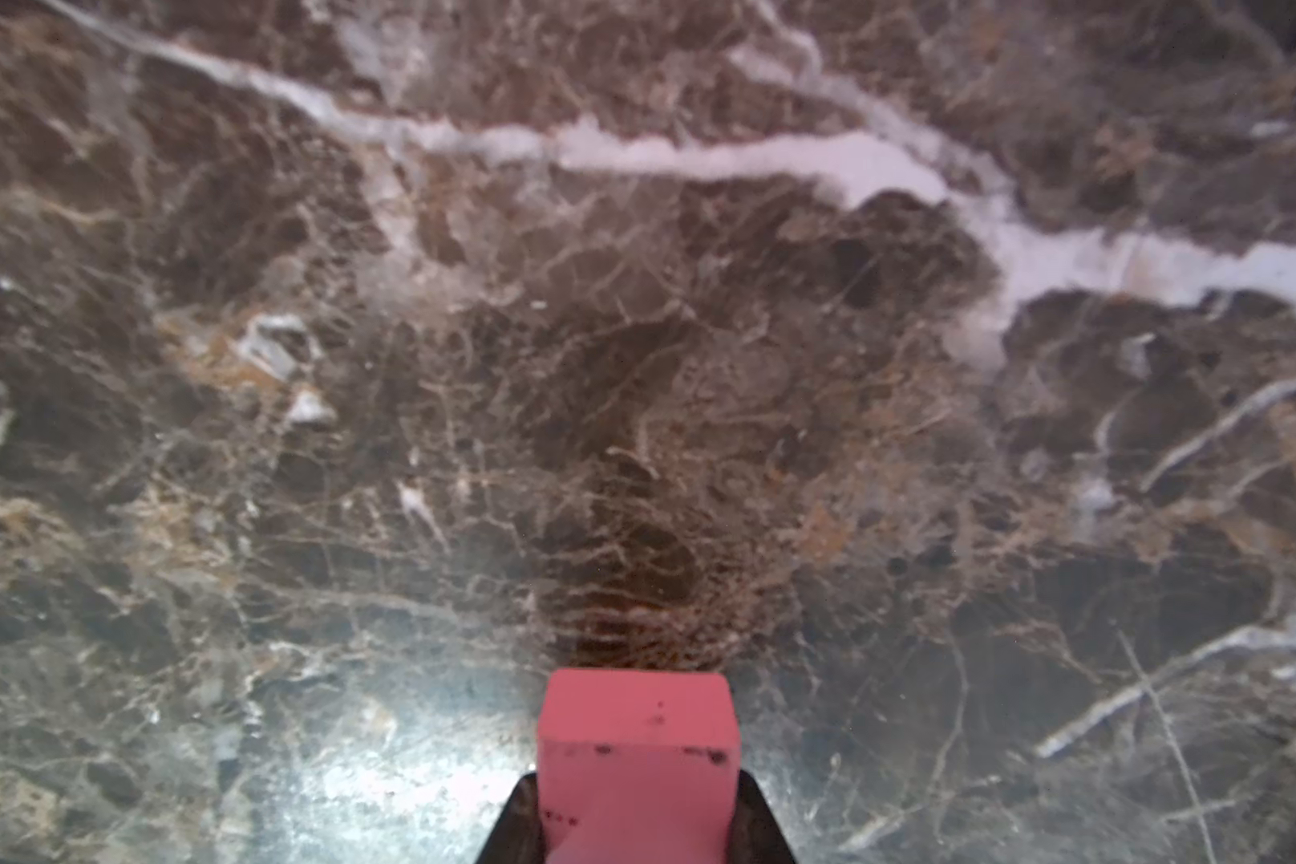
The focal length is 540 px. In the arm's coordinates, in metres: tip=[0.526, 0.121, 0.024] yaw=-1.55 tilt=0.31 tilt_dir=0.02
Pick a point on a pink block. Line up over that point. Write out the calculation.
Pink block: at (637, 734)
Spot straight below the gripper: (631, 797)
Error right in the image ≈ 0.001 m
Error up in the image ≈ 0.021 m
Image right, in the arm's axes = (cos(yaw), sin(yaw)) = (cos(-1.55), sin(-1.55)) = (0.021, -1.000)
Image up, in the arm's axes = (-sin(yaw), cos(yaw)) = (1.000, 0.021)
Move = error right · image right + error up · image up = 0.001 · (0.021, -1.000) + 0.021 · (1.000, 0.021) = (0.021, -0.001) m
Target = tip + move = (0.526, 0.121) + (0.021, -0.001) = (0.547, 0.120) m
Distance to move = √(0.021² + (-0.001)²) = 0.021 m
Lined up already (within 0.02 m)? 0.021 ≥ 0.02, so no
